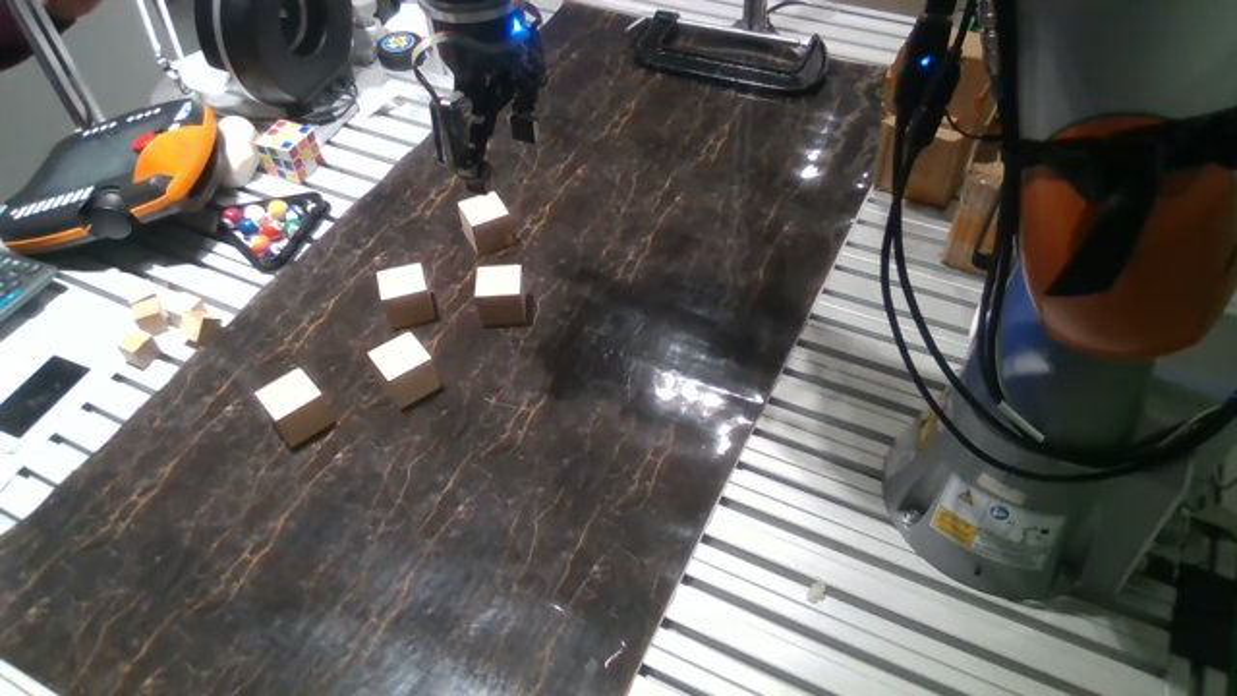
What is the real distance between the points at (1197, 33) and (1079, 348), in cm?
17.2
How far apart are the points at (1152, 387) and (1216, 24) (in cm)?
19.6
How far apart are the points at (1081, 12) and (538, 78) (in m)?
0.496
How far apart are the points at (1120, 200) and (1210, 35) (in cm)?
8.5
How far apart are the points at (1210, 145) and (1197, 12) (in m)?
0.065
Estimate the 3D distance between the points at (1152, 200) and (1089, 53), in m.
0.082
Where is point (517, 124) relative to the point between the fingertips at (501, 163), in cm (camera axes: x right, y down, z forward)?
1.3, -4.1, 1.6
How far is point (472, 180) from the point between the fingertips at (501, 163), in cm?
5.8
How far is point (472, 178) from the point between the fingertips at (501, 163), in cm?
5.9
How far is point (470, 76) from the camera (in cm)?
72.9
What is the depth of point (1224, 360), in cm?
50.0
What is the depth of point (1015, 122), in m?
0.497
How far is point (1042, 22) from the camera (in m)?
0.462
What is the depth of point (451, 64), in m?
0.729
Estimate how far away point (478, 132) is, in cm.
76.3
